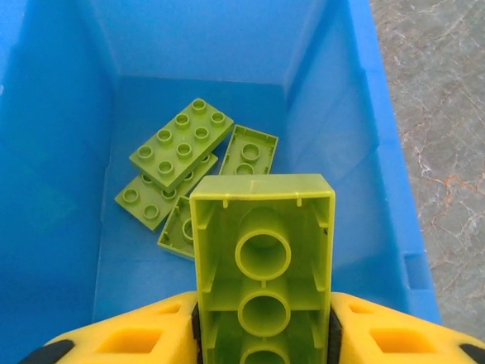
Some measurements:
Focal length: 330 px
The blue bin @ x=58, y=154 would fall on which page of a book spread, right or left, if the image is printed mirrored? Return JSON. -> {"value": "right"}
Suppose the blue bin @ x=58, y=154 moved straight down the image without any sideways drift. Would it end up in the right half of the frame? Return JSON. -> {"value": "no"}
